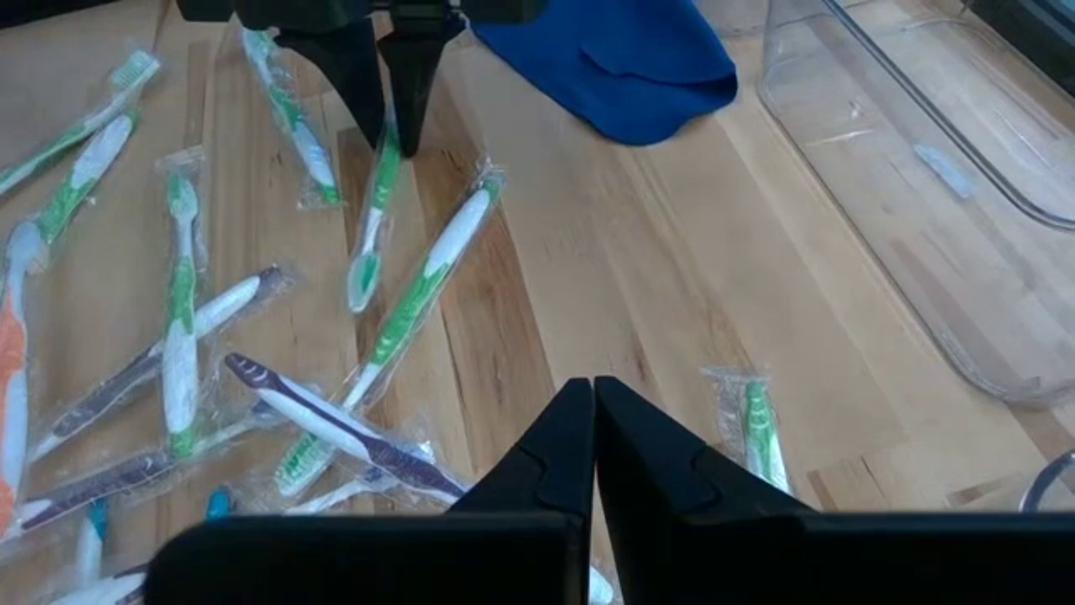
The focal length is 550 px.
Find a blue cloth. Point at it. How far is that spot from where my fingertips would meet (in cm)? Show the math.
Where the fingertips would meet: pixel (602, 395), depth: about 10.9 cm
Blue cloth: pixel (625, 57), depth: about 34.0 cm
Forward = object depth - fingertip depth = 34.0 - 10.9 = 23.1 cm
Right of the fingertips: about 3.7 cm
Down from the fingertips: about -17.2 cm
Distance = sqrt(forward^2 + right^2 + down^2) = sqrt(23.1^2 + 3.7^2 + (-17.2)^2) = 29.0 cm
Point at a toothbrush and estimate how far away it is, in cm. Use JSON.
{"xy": [308, 456], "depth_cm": 22.1}
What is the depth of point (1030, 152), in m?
0.282
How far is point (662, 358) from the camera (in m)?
0.244
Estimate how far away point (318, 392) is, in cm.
25.0
